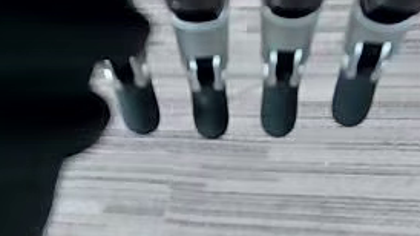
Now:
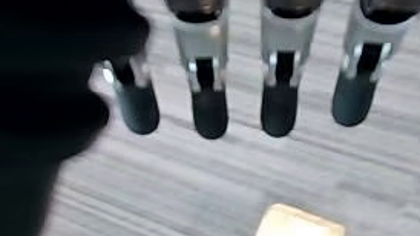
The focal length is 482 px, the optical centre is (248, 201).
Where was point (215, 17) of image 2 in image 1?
on the gripper
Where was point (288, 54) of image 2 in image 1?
on the gripper
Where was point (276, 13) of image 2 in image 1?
on the gripper
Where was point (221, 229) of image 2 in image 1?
out of view
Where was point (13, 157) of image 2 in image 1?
on the gripper
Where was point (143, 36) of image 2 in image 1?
on the gripper
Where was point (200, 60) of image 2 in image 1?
on the gripper
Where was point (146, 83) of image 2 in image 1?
on the gripper
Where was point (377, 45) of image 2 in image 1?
on the gripper
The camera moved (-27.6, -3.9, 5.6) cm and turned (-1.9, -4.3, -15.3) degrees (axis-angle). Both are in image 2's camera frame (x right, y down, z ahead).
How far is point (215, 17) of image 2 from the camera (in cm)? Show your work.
In image 1: it moves with the camera, so can't triangulate
Estimated depth ≈ 13.5 cm
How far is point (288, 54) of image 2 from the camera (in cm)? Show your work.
In image 1: it moves with the camera, so can't triangulate
Estimated depth ≈ 15.6 cm
